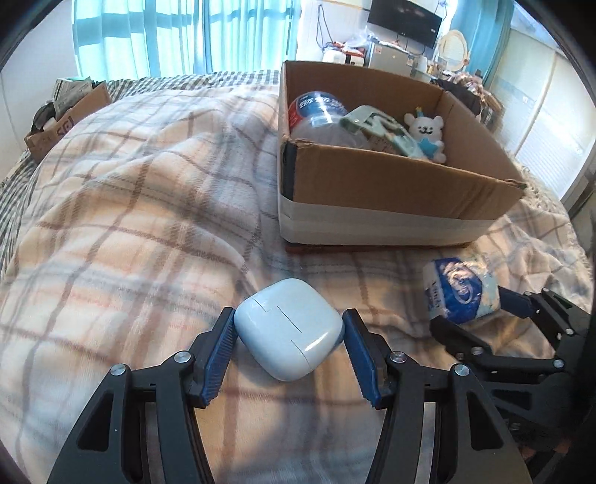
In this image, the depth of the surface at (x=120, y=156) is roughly 18.6 centimetres.
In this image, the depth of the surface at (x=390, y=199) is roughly 12.9 centimetres.
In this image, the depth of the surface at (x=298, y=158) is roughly 10.7 centimetres.
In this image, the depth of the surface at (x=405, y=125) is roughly 25.0 centimetres.
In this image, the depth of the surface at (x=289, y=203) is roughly 13.8 centimetres.
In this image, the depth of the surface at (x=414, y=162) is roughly 10.4 centimetres.
